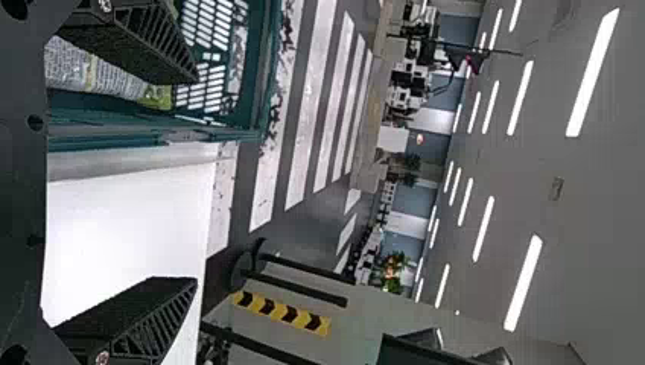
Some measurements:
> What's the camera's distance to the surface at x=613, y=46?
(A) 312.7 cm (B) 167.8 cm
A
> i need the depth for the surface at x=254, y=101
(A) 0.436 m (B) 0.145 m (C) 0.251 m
A
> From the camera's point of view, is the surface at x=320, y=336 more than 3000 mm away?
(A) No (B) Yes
A
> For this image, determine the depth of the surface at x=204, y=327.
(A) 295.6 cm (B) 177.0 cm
B
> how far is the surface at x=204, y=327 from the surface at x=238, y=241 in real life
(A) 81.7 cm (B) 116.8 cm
A
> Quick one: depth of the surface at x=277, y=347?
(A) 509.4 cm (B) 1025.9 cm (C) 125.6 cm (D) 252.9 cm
D
